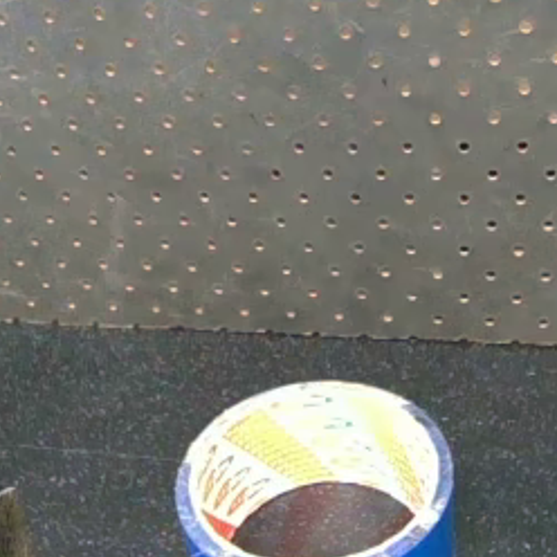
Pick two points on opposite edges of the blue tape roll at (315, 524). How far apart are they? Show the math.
True size ≈ 8.4 cm
Opposite edges: (183, 524), (452, 524)
Apparent size = 452 - 183 = 269 px
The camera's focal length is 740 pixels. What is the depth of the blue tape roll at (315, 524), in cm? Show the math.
Depth = focal length · true size / apparent size = 740 · 8.4 / 269 = 23.1 cm
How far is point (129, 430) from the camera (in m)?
0.342
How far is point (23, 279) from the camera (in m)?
0.413
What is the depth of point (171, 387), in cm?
36.5
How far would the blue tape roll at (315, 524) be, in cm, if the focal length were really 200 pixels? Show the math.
Depth = focal length · true size / apparent size = 200 · 8.4 / 269 = 6.2 cm
